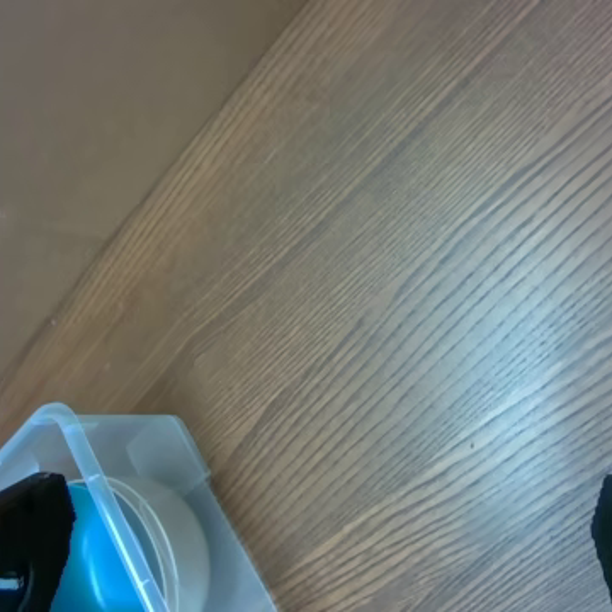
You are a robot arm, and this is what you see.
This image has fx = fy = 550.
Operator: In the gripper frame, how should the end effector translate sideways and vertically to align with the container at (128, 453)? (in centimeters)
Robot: Go 17.4 cm left and 24.7 cm down.
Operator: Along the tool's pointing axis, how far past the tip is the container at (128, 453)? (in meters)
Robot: Roughly 0.310 m ahead of the tips.
